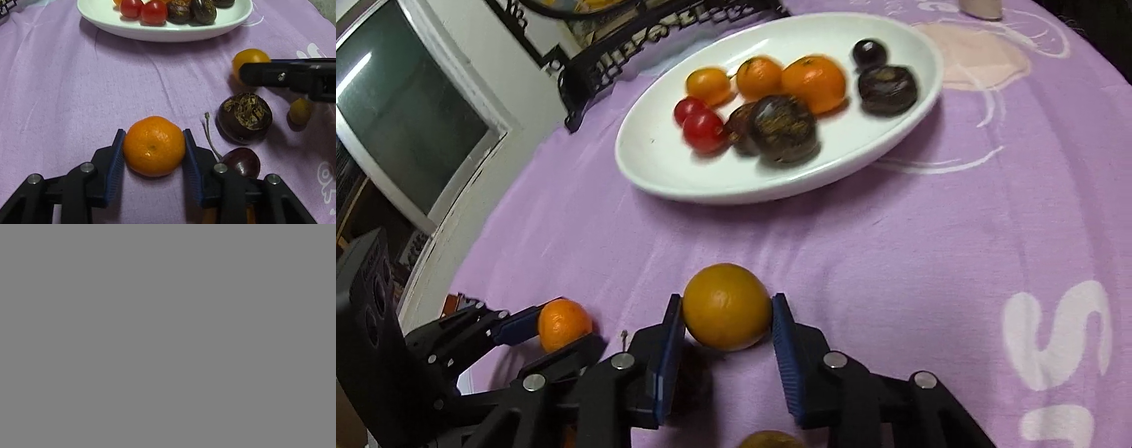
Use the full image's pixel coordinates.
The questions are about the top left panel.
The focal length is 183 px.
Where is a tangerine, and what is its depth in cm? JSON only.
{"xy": [153, 146], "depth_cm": 9.9}
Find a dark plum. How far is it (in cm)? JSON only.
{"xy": [242, 162], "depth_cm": 9.2}
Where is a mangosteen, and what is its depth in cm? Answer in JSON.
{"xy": [245, 118], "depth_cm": 11.3}
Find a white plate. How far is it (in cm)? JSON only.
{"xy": [100, 6], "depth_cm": 24.9}
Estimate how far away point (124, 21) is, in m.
0.224
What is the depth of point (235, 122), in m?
0.115
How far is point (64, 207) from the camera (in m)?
0.052
